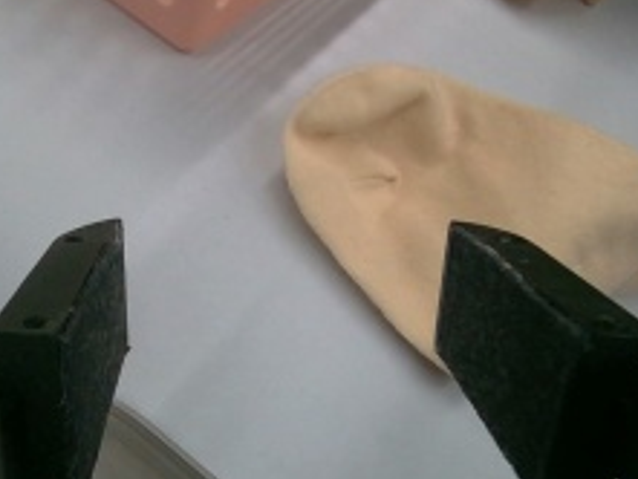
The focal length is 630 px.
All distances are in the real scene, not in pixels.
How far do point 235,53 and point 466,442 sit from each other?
0.150 meters

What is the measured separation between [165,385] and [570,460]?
0.353ft

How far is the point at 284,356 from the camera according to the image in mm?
176

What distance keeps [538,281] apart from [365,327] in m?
0.102

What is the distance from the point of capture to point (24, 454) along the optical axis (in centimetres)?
7.1

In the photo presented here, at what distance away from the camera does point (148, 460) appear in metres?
0.147

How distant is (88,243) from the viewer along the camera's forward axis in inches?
3.72

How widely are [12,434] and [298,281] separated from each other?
123mm

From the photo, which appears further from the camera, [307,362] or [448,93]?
[448,93]

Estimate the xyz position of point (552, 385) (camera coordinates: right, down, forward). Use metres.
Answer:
(0.028, 0.018, 0.081)

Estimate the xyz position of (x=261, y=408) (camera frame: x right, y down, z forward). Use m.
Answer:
(-0.016, 0.045, 0.167)

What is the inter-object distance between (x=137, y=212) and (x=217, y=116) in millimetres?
47

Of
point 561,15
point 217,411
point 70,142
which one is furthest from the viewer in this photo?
point 561,15

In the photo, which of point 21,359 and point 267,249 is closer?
point 21,359

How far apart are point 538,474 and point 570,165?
4.92 inches

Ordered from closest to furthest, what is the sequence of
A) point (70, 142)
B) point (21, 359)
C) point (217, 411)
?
point (21, 359) → point (217, 411) → point (70, 142)

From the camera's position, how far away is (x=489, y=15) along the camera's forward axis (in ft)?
0.912

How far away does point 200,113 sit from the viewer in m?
0.208

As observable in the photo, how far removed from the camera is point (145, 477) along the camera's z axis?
14.6cm

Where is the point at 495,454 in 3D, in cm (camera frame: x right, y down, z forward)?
(4.8, 6.0, 18.2)

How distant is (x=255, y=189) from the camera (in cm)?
20.1

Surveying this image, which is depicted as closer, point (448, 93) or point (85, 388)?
point (85, 388)

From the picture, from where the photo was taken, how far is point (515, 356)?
0.091 metres
